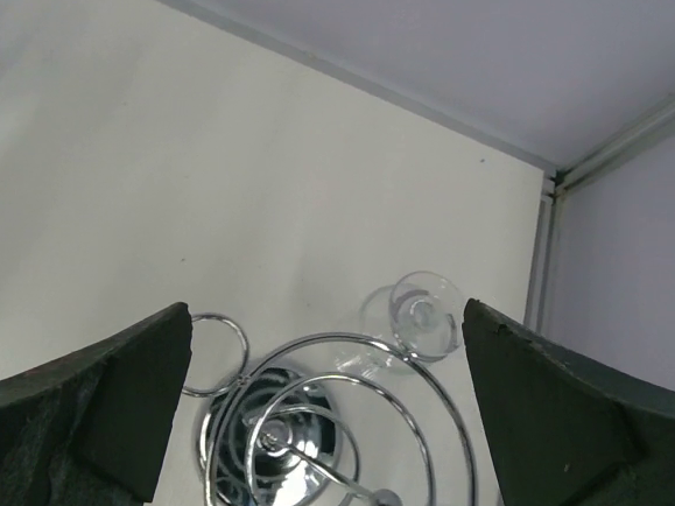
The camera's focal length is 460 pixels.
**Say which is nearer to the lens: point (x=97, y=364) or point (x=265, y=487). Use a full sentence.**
In the comparison between point (x=97, y=364) and point (x=265, y=487), the closer to the camera is point (x=97, y=364).

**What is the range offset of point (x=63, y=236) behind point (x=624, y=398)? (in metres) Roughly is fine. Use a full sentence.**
The depth of point (x=63, y=236) exceeds that of point (x=624, y=398) by 0.40 metres.

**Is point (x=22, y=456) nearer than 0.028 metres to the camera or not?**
no

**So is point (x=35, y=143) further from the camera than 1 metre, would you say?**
no

